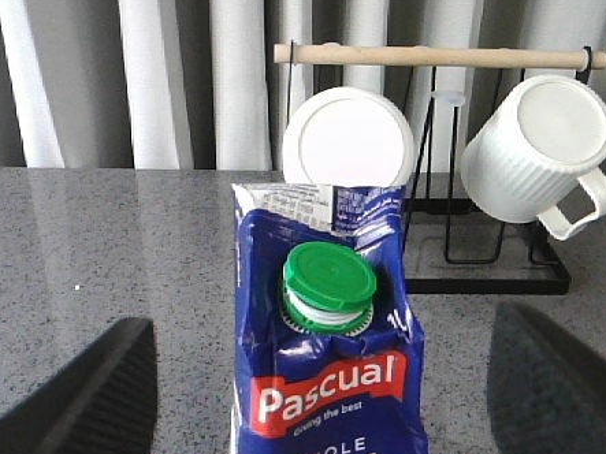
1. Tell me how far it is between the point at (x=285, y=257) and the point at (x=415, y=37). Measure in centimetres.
48
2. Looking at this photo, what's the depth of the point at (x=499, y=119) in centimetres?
45
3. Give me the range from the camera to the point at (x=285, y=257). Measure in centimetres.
23
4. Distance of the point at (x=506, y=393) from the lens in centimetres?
11
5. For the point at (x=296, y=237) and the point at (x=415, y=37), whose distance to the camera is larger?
point at (x=415, y=37)
